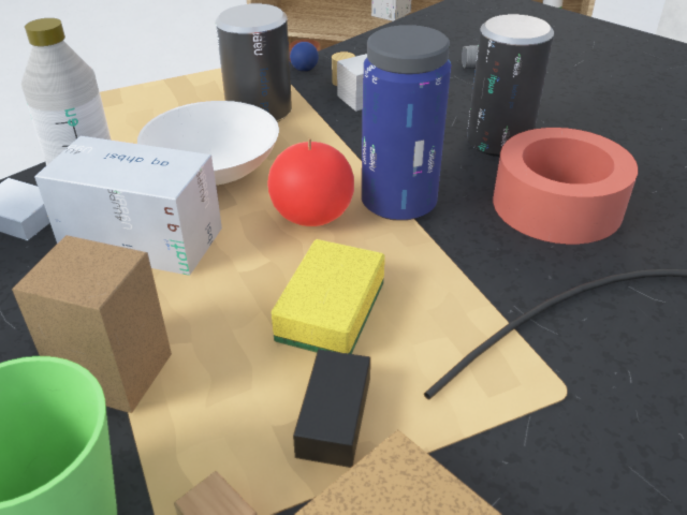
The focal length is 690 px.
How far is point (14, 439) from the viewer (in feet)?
1.25

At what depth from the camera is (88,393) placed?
1.181 ft

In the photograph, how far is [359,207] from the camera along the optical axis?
630 millimetres

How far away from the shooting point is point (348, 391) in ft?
1.42

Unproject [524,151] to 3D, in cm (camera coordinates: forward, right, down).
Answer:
(62.0, 16.0, -9.4)

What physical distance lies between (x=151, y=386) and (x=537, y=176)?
35.1cm

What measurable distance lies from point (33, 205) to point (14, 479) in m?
0.29

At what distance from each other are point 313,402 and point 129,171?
0.24 meters

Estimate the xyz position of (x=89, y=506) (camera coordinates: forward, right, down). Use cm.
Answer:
(34.1, -12.8, 12.6)

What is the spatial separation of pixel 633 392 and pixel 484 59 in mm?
333

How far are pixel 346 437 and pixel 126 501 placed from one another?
136mm

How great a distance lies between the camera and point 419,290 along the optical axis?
1.783 feet

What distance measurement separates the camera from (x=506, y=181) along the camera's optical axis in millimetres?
597

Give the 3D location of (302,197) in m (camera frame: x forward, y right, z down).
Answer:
(0.564, -0.034, -0.049)

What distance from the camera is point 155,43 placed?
2612 mm

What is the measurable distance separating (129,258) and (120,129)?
0.37 metres

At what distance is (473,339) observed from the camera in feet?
1.65

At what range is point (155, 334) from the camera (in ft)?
1.51
